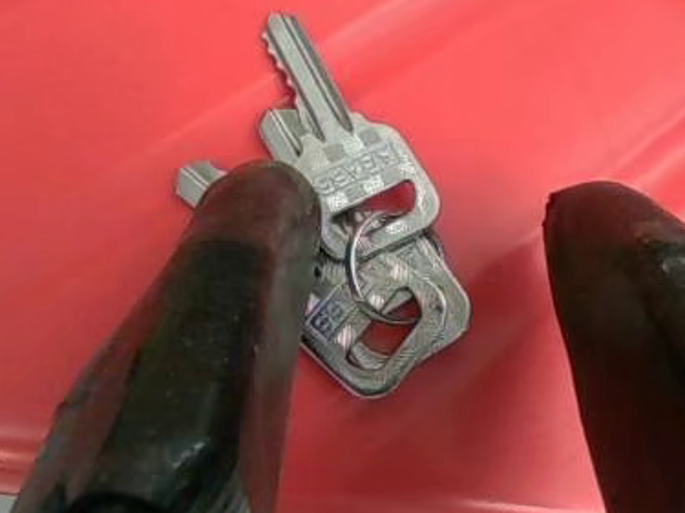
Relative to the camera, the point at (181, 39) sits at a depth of 12.5 centimetres.
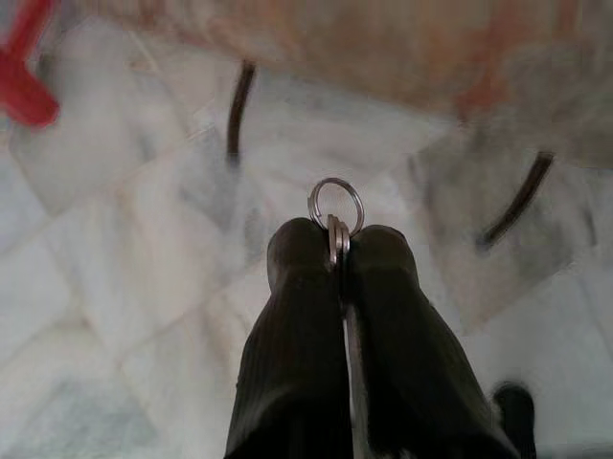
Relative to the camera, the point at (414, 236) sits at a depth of 66.3 centimetres.
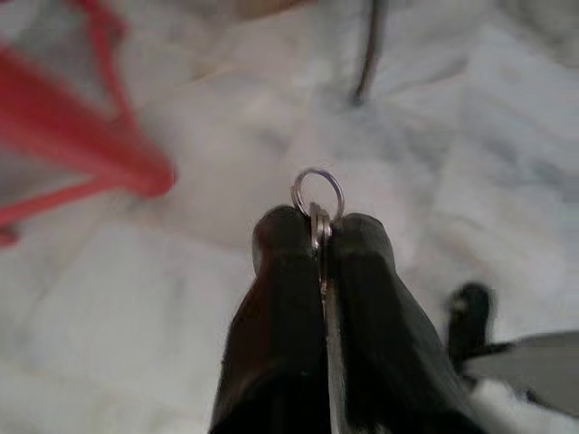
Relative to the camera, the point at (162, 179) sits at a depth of 60.5 centimetres.
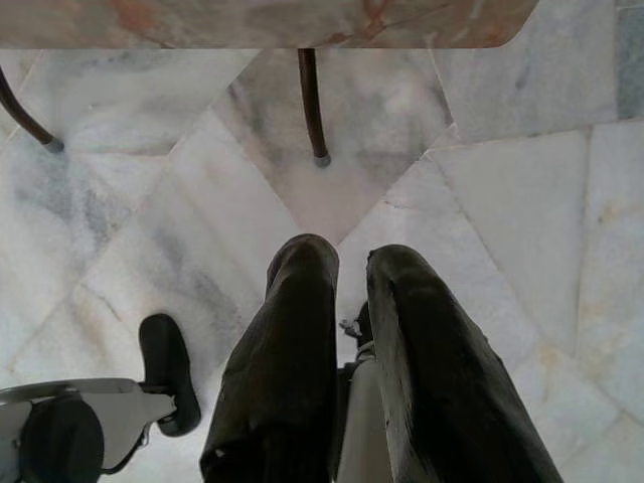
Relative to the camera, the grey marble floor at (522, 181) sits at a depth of 61.6 centimetres.
